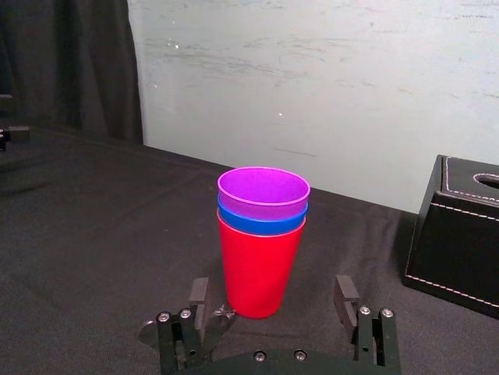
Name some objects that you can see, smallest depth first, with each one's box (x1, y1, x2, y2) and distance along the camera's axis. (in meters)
blue cup: [218, 199, 308, 235]; 0.194 m
red cup: [217, 212, 306, 318]; 0.207 m
purple cup: [218, 166, 310, 220]; 0.238 m
black leather tissue box: [403, 155, 499, 319]; 0.249 m

